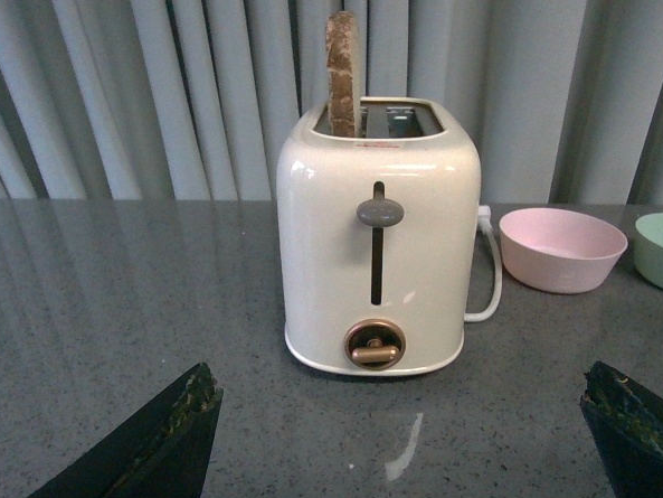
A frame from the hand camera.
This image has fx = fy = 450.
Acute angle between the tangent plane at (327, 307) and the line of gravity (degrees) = 1
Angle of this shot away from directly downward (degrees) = 64
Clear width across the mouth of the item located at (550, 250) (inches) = 4.3
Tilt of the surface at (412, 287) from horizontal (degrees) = 88
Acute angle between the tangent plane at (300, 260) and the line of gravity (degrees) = 2
